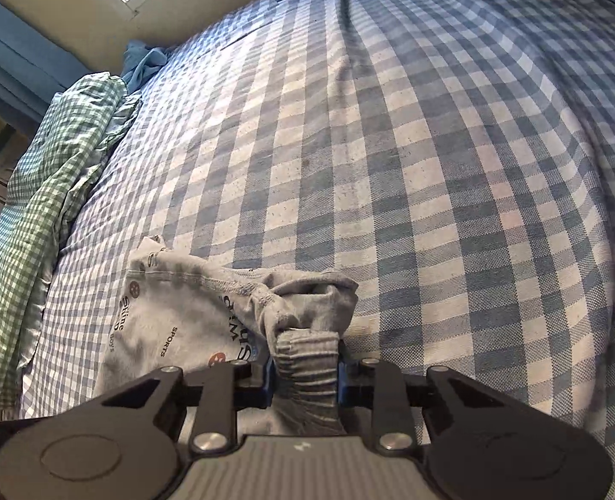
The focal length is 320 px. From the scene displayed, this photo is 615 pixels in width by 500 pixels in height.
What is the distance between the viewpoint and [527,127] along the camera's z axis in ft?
0.652

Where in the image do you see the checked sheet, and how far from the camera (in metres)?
(427, 170), 0.225 metres

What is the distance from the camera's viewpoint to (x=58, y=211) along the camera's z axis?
51.1 centimetres

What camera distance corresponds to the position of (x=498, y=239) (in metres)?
0.178

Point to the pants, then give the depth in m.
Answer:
[181,310], 0.208 m

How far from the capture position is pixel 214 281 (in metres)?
0.188

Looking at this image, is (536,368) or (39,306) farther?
(39,306)

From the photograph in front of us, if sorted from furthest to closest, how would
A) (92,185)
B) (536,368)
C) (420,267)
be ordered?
(92,185)
(420,267)
(536,368)

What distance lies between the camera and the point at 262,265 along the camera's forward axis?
255 mm

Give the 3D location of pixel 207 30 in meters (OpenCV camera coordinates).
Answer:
(-0.304, -0.686, 0.775)

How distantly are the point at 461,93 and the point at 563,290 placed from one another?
0.647 feet

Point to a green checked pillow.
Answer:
[43, 181]

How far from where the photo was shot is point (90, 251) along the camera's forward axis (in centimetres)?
45.4

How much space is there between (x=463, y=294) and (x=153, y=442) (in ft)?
0.583

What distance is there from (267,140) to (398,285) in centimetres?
21.9

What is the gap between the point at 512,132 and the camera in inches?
8.04

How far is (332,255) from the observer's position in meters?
0.231

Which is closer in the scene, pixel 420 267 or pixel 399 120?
pixel 420 267

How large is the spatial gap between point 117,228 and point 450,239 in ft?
1.482

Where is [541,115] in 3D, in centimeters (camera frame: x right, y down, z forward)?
(19.6, -11.7, 19.5)
